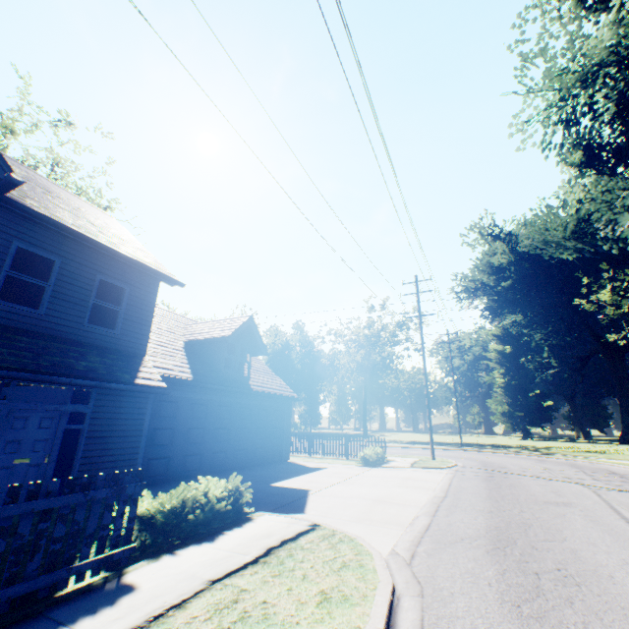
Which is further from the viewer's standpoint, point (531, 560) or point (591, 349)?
point (591, 349)

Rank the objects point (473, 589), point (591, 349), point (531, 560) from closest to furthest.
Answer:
point (473, 589) < point (531, 560) < point (591, 349)

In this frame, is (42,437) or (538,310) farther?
(538,310)

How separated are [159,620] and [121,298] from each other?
935cm

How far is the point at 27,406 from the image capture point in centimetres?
749

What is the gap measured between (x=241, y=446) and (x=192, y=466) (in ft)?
9.46

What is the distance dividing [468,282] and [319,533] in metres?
48.4

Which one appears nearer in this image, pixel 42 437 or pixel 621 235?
pixel 42 437

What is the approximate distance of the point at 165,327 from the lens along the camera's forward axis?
14914 mm

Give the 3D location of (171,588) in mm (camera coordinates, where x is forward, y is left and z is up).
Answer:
(3785, 1721, -3294)

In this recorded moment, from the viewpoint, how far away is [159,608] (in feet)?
11.0

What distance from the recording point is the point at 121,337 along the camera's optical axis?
32.2 ft

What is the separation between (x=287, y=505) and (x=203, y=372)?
6.84 meters

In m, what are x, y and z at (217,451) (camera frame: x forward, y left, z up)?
(12.94, 3.98, -5.64)

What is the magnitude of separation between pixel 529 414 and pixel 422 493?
5791cm

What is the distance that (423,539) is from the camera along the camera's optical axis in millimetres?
5793

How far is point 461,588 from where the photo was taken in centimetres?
407

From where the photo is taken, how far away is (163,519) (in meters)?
5.11

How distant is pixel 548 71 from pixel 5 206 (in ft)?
96.6

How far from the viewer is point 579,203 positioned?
23.0 m

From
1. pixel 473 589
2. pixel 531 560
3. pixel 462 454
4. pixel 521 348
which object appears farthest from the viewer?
pixel 521 348

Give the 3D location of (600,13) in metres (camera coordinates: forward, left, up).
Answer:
(18.52, -16.87, 17.73)

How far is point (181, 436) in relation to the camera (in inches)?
450
